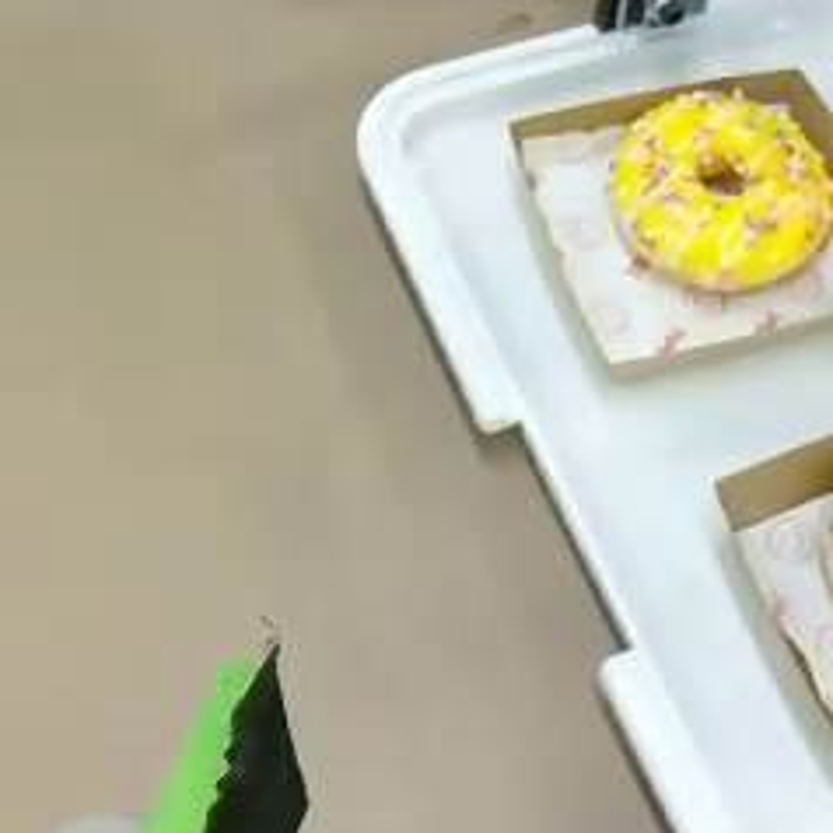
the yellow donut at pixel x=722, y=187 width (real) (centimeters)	9
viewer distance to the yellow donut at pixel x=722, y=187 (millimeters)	530
